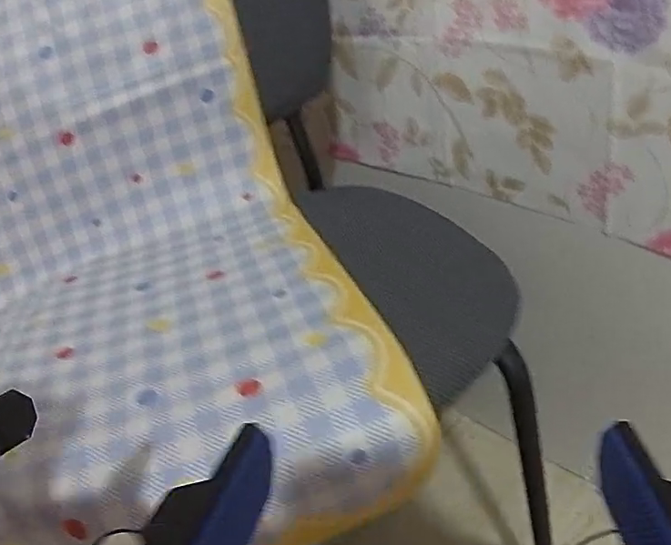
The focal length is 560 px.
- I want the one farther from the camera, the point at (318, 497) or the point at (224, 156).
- the point at (224, 156)
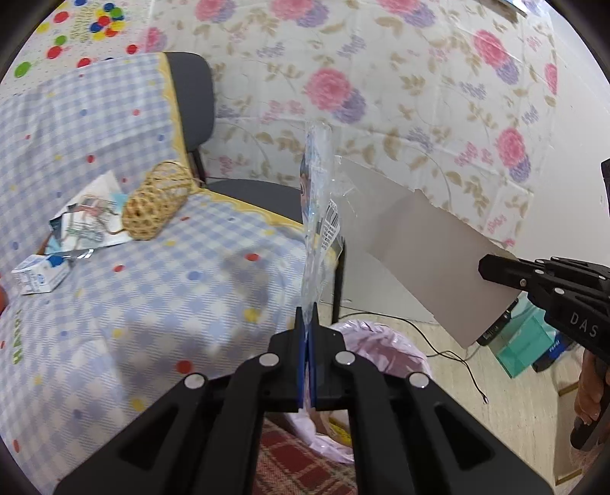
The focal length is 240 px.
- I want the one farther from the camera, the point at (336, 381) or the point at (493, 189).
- the point at (493, 189)
